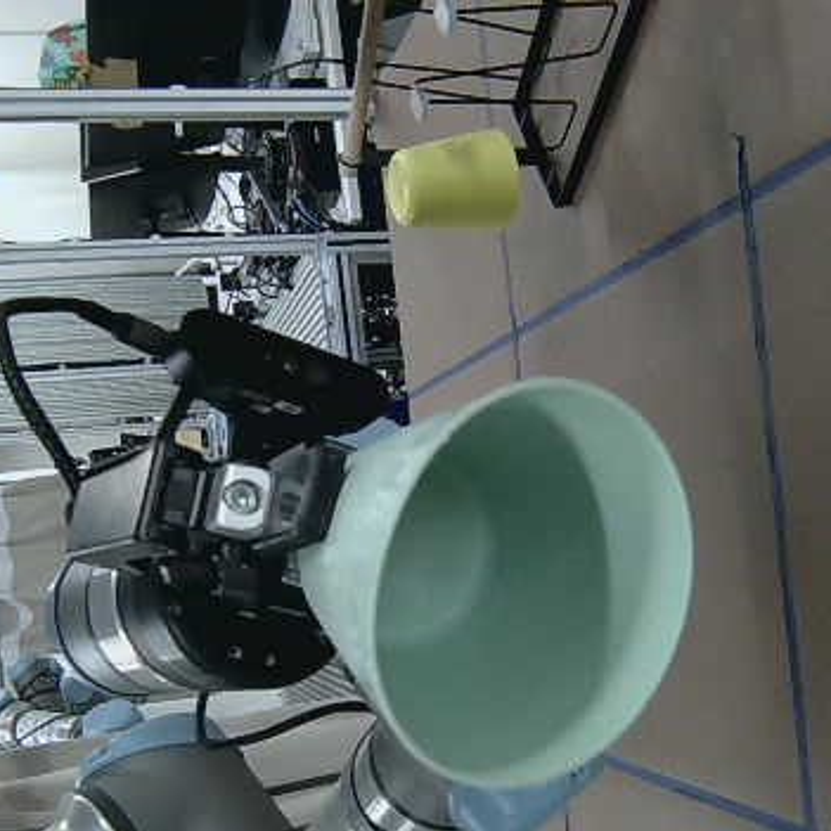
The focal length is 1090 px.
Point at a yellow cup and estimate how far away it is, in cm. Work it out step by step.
Location: (451, 183)
Edge pixels: (387, 178), (519, 178)
Size in the image = 519 - 387 = 132 px
Actual size ≈ 10.1 cm
Distance from the camera = focal length * actual size / size in the image = 1090 * 10.1 / 132 = 83.4 cm
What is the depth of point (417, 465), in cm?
25.8
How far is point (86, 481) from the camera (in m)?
0.403
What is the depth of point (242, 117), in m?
1.371
